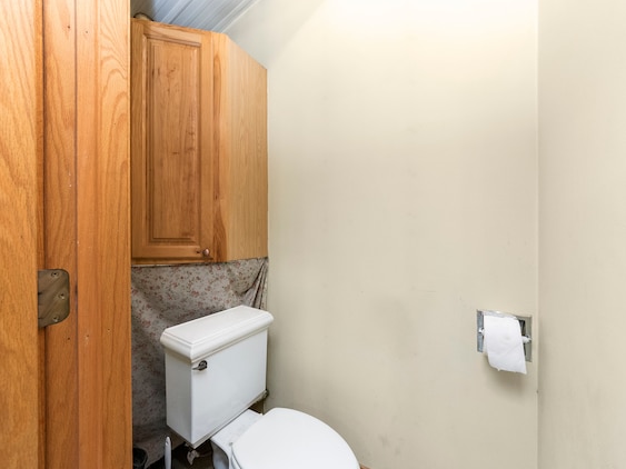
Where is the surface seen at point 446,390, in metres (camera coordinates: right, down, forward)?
(0.48, 0.56, 0.93)

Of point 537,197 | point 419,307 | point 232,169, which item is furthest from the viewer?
point 232,169

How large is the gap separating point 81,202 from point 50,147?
0.29 feet

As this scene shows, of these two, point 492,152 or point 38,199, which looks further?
point 492,152

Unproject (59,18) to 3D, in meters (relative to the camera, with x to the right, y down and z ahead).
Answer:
(-0.40, -0.34, 0.40)

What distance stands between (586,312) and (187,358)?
45.0 inches

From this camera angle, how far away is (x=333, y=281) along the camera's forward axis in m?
1.18

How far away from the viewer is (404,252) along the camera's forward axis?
101 cm

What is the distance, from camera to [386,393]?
1.05m

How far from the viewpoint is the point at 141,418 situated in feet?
3.65

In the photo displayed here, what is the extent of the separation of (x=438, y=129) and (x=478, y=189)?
0.85ft

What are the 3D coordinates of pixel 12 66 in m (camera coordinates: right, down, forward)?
(-0.41, -0.23, 0.35)

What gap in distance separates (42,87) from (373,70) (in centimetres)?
105

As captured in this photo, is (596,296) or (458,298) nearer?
(596,296)

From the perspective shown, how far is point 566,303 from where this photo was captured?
2.05 ft

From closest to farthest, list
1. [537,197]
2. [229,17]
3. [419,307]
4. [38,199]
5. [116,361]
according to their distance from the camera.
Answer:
[38,199]
[116,361]
[537,197]
[419,307]
[229,17]

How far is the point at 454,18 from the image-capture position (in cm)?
90

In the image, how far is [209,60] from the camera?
112 cm

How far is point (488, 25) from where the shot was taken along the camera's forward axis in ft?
2.79

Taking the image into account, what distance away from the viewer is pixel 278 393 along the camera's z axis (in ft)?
4.47

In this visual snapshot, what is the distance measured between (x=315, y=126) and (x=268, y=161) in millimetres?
325

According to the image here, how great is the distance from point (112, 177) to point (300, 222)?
866mm

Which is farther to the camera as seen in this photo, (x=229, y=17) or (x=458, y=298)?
(x=229, y=17)
